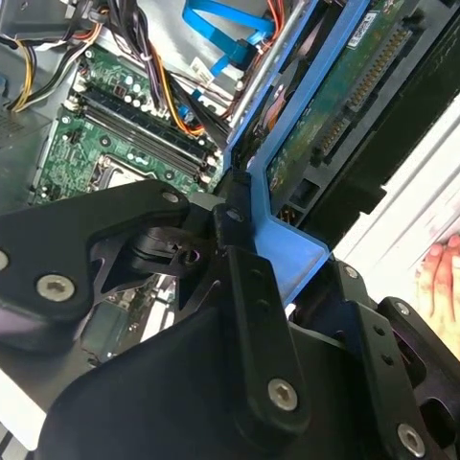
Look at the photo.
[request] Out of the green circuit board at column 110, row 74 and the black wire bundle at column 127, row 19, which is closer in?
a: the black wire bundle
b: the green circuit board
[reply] a
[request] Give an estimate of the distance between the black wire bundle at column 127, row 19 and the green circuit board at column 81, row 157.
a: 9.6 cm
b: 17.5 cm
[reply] b
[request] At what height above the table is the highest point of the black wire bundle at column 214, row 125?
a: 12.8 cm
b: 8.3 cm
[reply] b
